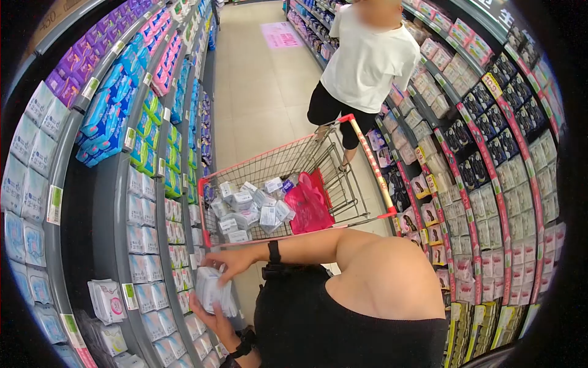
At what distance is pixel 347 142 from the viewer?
128.3 centimetres

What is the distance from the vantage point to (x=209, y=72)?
1718mm

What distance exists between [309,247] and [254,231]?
2.182ft

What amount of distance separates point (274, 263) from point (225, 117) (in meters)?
1.799

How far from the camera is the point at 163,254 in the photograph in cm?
55.6

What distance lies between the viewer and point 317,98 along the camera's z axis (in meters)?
1.113

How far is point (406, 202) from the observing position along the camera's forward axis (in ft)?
4.171

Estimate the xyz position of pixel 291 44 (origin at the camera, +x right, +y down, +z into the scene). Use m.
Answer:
(0.098, -1.834, 2.155)

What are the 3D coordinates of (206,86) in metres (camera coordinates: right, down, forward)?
(-0.776, -0.889, 1.615)

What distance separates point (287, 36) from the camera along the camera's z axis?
2.129m

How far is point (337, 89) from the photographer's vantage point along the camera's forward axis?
2.966ft

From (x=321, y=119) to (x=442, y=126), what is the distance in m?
0.819

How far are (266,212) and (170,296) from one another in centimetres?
60.4

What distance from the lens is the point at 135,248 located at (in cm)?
42.5

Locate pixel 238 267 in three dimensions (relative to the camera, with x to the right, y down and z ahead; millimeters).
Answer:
(-106, 213, 392)

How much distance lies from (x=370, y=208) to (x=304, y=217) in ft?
1.947

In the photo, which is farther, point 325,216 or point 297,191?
point 297,191

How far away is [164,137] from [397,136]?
1485 millimetres

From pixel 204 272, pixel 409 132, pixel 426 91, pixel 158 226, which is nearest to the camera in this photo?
pixel 204 272

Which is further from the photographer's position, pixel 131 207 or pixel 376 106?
pixel 376 106

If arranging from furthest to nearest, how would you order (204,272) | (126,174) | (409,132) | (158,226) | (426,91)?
(409,132), (426,91), (158,226), (126,174), (204,272)

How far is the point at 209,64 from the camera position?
69.24 inches

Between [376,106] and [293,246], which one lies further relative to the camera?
[376,106]
